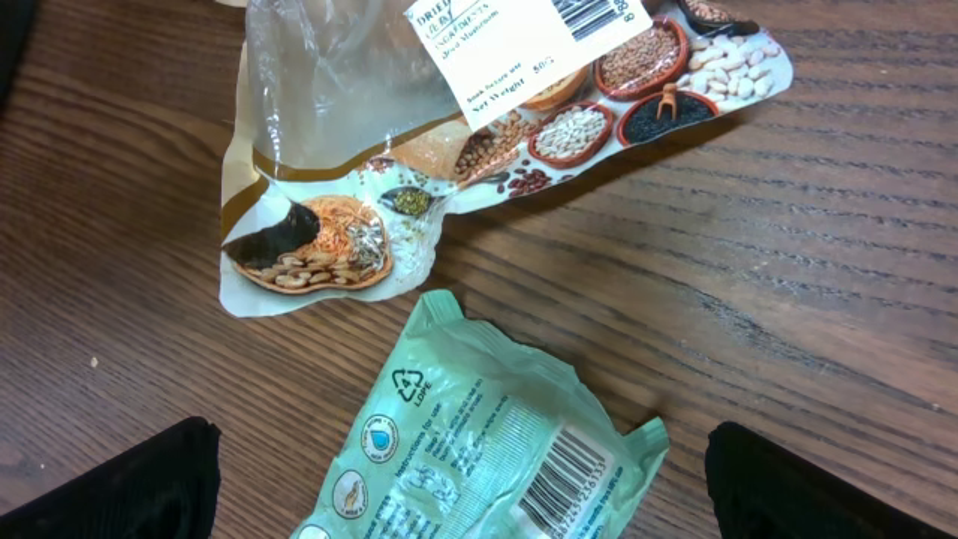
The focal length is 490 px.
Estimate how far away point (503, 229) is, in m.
0.15
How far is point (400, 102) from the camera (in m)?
0.12
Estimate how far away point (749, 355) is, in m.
0.13
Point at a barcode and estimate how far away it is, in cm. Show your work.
Position in the image: (563, 485)
Endpoints: (538, 472), (587, 500)
Size in the image = sqrt((587 - 538)^2 + (500 - 472)^2) = 56 px
Actual size ≈ 1.3 cm
Distance = focal length * actual size / size in the image = 490 * 1.3 / 56 = 11.4 cm
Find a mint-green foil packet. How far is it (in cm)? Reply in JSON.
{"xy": [487, 454], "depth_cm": 12.6}
